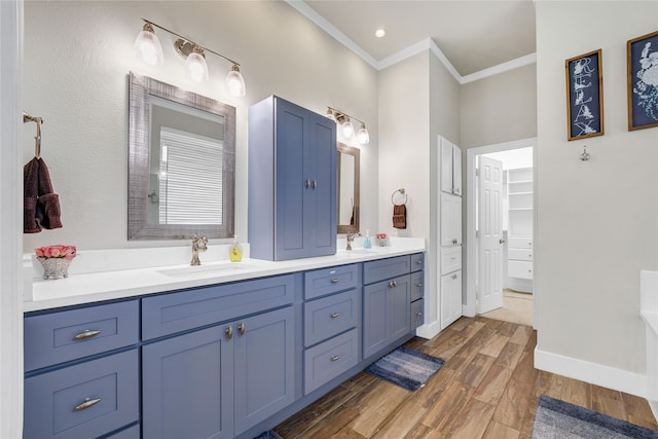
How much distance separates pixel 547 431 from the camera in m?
1.64

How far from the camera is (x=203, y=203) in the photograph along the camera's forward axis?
1.88m

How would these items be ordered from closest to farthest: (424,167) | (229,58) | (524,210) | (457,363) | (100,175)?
(100,175) → (229,58) → (457,363) → (424,167) → (524,210)

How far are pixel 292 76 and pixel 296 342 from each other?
2106 millimetres

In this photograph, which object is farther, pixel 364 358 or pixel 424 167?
pixel 424 167

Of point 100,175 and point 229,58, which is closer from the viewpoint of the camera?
point 100,175

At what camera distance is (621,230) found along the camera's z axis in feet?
6.73

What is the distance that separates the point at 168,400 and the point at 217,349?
0.83ft

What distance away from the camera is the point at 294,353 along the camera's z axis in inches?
66.5

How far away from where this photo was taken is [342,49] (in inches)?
118

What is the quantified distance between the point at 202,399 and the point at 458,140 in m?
3.77

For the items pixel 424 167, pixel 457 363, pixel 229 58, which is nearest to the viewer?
pixel 229 58

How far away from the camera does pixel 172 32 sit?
173 cm

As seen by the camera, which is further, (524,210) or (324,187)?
(524,210)

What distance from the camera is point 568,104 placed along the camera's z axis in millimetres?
2248

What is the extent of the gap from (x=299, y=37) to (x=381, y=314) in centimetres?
249

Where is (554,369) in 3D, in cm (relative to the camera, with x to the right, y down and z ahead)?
(179, 119, 229)

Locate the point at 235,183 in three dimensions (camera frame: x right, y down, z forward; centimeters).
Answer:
(-66, -26, 204)

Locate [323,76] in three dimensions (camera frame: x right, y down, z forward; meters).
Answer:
(-0.05, -1.37, 2.77)

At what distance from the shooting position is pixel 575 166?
223cm

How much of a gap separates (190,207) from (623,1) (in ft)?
10.9

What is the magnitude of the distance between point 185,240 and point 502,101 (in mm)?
3749

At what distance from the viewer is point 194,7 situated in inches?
72.5
